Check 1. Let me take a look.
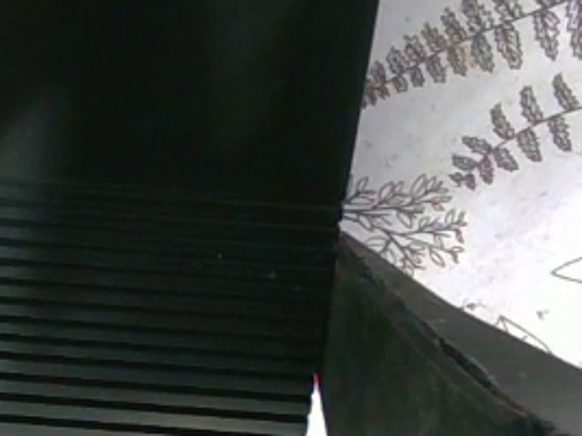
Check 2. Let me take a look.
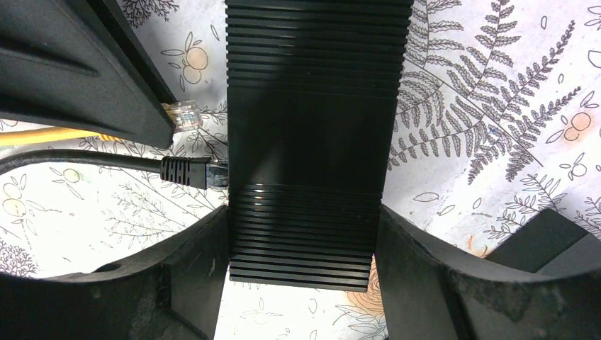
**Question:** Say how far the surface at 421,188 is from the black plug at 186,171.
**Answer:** 4.5 in

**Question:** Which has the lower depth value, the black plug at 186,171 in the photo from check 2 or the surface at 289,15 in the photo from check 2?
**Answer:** the surface at 289,15 in the photo from check 2

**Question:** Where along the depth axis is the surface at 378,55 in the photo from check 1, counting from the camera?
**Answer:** 6.0 in

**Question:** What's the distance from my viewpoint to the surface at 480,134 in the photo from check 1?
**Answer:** 6.3 in

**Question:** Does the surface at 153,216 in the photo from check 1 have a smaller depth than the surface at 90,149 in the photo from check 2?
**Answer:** yes

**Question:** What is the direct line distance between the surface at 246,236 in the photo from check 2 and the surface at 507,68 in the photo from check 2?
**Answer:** 5.4 in

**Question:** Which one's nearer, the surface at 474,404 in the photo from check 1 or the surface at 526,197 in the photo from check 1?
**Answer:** the surface at 474,404 in the photo from check 1

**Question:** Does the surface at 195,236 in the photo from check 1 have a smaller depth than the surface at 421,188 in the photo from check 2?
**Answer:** yes

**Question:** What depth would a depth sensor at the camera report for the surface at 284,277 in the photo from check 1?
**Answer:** 5.3 in

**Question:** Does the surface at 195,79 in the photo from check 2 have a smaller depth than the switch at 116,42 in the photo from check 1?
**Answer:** no

